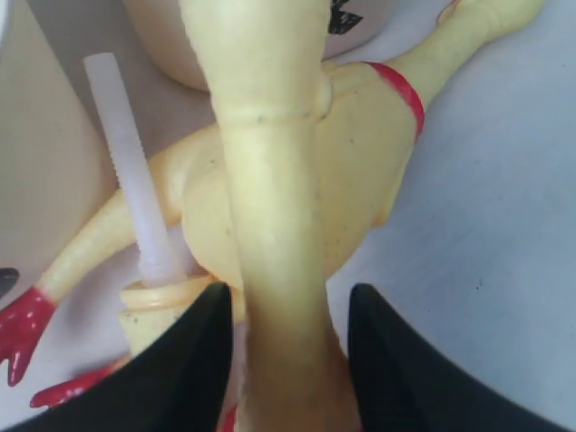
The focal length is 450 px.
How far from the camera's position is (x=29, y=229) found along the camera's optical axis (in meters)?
0.153

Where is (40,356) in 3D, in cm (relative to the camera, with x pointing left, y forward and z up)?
(11.7, 21.7, -6.6)

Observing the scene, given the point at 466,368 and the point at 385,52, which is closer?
the point at 466,368

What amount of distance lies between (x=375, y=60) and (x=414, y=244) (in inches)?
4.43

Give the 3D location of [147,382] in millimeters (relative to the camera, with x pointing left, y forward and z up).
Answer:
(22, 73, -26)

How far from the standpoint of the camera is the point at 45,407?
20.7 cm

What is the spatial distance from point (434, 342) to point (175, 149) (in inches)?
6.39

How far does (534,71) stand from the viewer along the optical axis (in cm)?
28.0

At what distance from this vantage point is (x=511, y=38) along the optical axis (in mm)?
284

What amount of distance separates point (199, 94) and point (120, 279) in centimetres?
10.7

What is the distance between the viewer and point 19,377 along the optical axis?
0.186 metres

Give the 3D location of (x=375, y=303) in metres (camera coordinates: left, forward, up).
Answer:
(-0.020, 0.104, -0.020)

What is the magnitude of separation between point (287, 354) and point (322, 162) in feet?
0.270

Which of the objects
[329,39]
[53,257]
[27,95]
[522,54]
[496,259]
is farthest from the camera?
[522,54]

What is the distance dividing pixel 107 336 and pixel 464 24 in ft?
0.786

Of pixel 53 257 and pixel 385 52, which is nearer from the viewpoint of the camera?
pixel 53 257

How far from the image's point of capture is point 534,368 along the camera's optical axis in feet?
0.785

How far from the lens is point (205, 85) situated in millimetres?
225

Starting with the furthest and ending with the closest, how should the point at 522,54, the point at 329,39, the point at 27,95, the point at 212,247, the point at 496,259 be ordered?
the point at 522,54 > the point at 496,259 > the point at 329,39 > the point at 212,247 > the point at 27,95

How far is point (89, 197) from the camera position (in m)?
0.180

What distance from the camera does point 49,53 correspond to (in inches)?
5.34

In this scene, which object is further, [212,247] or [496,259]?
[496,259]
